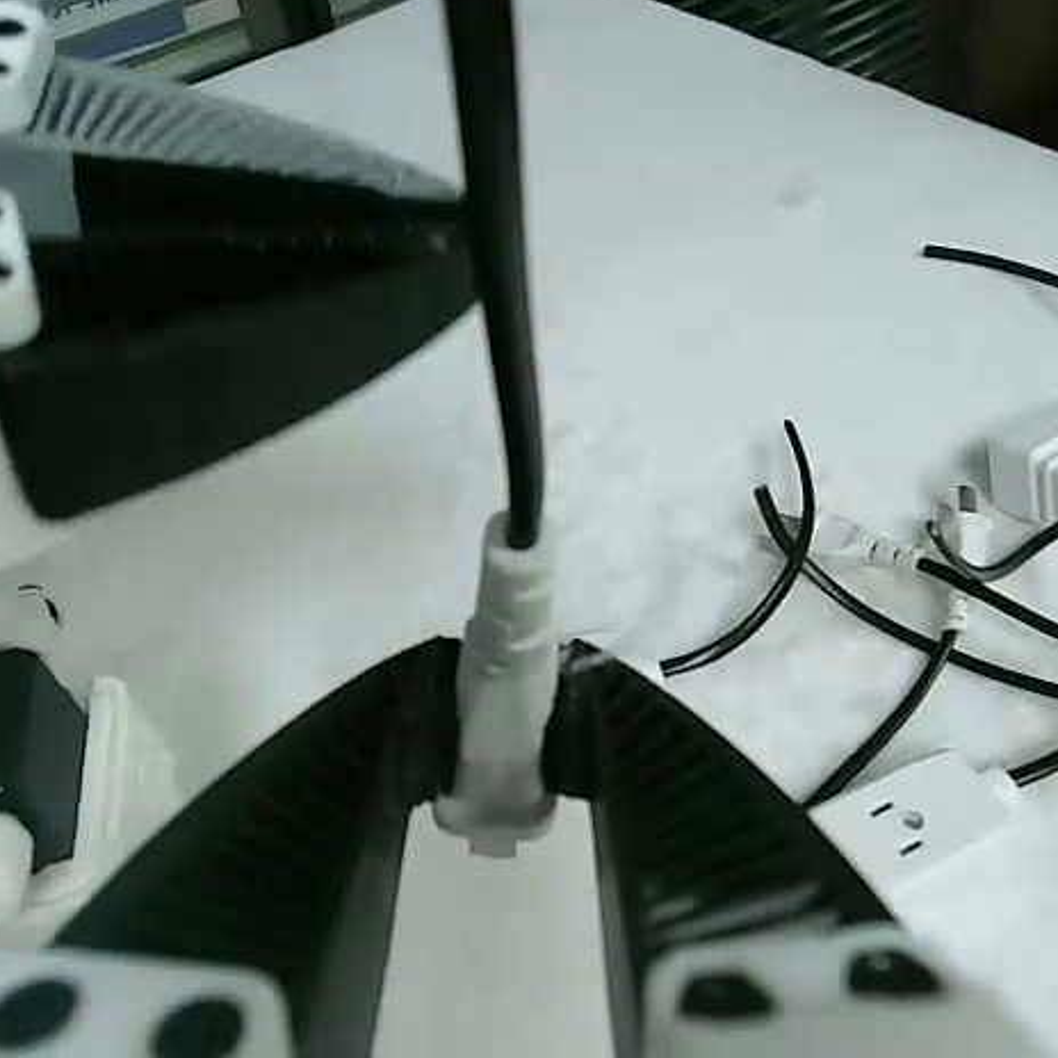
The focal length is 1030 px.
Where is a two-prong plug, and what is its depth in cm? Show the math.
Location: (505, 616)
Edges: (457, 677), (554, 693)
Size in the image = sqrt((554 - 457)**2 + (693 - 677)**2) = 98 px
Real size ~ 1.1 cm
Distance from the camera = focal length * real size / size in the image = 1030 * 1.1 / 98 = 11.6 cm
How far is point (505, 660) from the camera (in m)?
0.116
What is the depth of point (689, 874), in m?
0.089
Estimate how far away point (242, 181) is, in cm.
13.7
